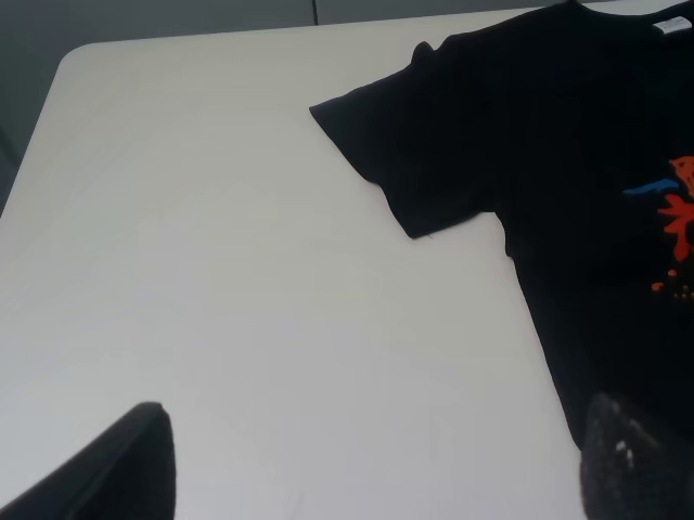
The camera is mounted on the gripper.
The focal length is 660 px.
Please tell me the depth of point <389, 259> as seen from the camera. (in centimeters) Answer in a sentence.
The distance from the camera to point <389, 259> is 46.6 centimeters.
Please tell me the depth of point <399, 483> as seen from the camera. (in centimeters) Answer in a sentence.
The distance from the camera to point <399, 483> is 36.7 centimeters.
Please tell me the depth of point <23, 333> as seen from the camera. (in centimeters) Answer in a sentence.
The distance from the camera to point <23, 333> is 44.6 centimeters.
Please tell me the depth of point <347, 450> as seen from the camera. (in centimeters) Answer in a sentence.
The distance from the camera to point <347, 450> is 38.0 centimeters.
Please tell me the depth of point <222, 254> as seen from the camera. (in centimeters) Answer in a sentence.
The distance from the camera to point <222, 254> is 47.9 centimeters.
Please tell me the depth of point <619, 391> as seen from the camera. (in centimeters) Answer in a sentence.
The distance from the camera to point <619, 391> is 39.2 centimeters.
